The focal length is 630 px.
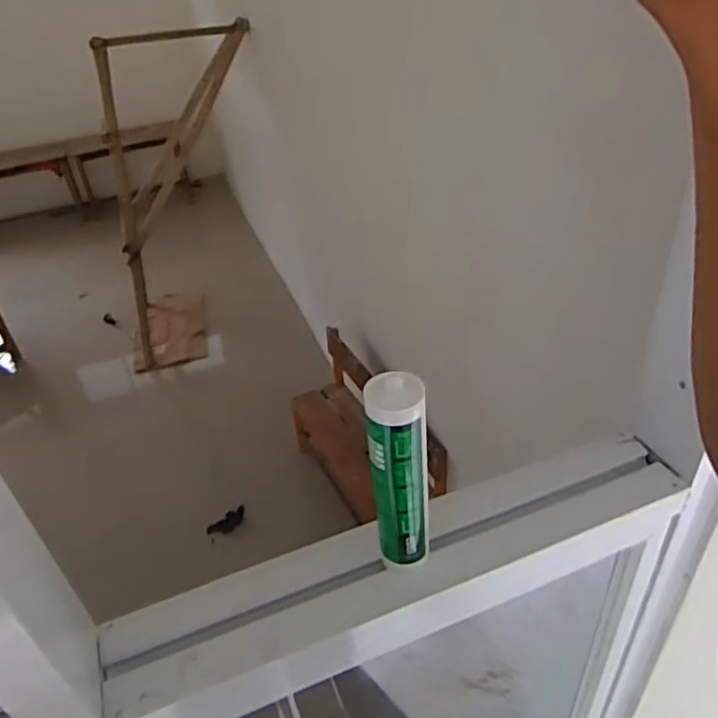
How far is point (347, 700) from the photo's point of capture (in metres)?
1.393

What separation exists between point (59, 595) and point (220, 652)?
5.75 inches

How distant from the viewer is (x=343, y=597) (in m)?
0.596

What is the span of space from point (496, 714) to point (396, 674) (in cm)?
46.8

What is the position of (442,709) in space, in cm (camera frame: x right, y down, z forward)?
(30.7, 129.1, 230.7)

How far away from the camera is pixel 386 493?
0.545m

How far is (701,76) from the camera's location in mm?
256

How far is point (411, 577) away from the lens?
0.609 metres

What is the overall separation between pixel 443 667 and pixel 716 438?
2.345m

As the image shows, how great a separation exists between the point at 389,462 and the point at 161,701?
289 mm

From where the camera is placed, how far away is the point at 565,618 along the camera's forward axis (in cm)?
213.8

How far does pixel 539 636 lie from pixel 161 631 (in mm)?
1935

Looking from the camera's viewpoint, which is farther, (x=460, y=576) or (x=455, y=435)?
(x=455, y=435)

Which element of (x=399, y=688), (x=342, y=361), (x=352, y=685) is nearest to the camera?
(x=352, y=685)

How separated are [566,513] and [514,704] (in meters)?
1.901

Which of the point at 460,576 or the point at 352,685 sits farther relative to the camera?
the point at 352,685

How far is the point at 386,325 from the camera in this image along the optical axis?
2.902 m

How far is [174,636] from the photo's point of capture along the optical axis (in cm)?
57.4

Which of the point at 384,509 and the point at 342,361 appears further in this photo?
the point at 342,361

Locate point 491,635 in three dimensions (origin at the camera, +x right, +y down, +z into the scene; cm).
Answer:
(48.9, 102.1, 230.9)

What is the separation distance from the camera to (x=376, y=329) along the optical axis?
117.85 inches

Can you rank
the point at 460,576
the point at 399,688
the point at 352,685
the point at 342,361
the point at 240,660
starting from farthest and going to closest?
the point at 342,361
the point at 399,688
the point at 352,685
the point at 460,576
the point at 240,660

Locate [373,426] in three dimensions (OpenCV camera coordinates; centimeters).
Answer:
(1.2, 5.4, 50.1)
